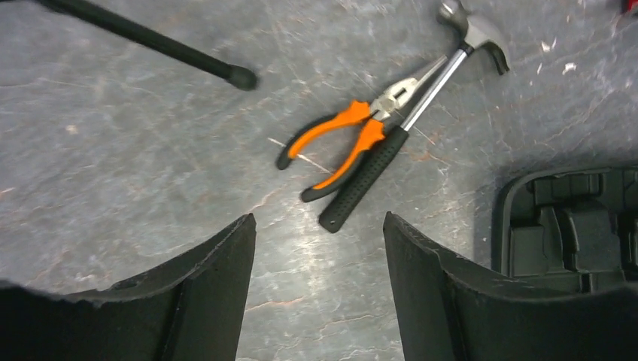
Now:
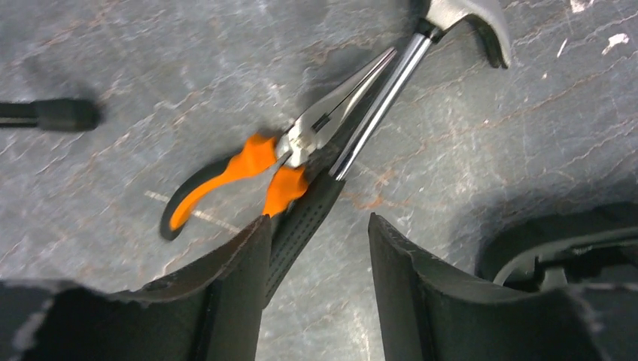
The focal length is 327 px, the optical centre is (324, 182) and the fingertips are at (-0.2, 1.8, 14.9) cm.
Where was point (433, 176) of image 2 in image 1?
[464, 140]
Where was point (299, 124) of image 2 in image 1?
[386, 93]
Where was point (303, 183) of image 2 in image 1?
[382, 132]
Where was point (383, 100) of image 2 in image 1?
[436, 85]
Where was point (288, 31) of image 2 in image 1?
[383, 46]
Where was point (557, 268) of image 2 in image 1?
[549, 208]
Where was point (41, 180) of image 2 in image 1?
[198, 124]
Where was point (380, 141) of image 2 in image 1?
[431, 115]
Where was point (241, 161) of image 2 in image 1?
[347, 112]
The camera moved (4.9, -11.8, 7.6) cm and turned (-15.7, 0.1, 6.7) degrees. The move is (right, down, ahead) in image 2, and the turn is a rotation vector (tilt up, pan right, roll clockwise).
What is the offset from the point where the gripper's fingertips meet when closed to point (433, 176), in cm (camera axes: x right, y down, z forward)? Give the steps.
Same point in image 1: (464, 140)
Lens distortion: small
Without the rotation = (464, 140) rotated by (15.7, -0.1, -6.7) degrees = (463, 25)
Parallax in y = 25 - 176 = -151 px
Pixels from centre = 25 - 182 = -157 px
Depth = (focal length * move down - pixels from centre * move ahead) / parallax = (327 * (-11.8) - (-157) * 7.6) / (-151) = (-3858.6 - (-1193.2)) / (-151) = -2665.4 / (-151) = 17.7 cm
Right of the camera = (x - centre x) * depth / focal length = (433 - 324) * 17.7 / 327 = 5.9 cm
Down from the camera = (y - centre y) * depth / focal length = (176 - 182) * 17.7 / 327 = -0.3 cm
From the fingertips = (right, down, depth) - fingertips = (5.9, -0.3, 17.7) - (-0.2, 1.8, 14.9) = (6.1, -2.1, 2.8) cm
Between the fingers? no
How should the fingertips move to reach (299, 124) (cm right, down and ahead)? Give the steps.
Same point in image 1: (386, 93)
Lens distortion: small
Without the rotation = (386, 93) rotated by (15.7, -0.1, -6.7) degrees = (375, -22)
Parallax in y = -22 - 124 = -146 px
Pixels from centre = -22 - 182 = -204 px
Depth = (focal length * move down - pixels from centre * move ahead) / parallax = (327 * (-11.8) - (-204) * 7.6) / (-146) = (-3858.6 - (-1550.4)) / (-146) = -2308.2 / (-146) = 15.8 cm
Right of the camera = (x - centre x) * depth / focal length = (299 - 324) * 15.8 / 327 = -1.2 cm
Down from the camera = (y - centre y) * depth / focal length = (124 - 182) * 15.8 / 327 = -2.8 cm
From the fingertips = (right, down, depth) - fingertips = (-1.2, -2.8, 15.8) - (-0.2, 1.8, 14.9) = (-1.0, -4.6, 0.9) cm
Between the fingers? no
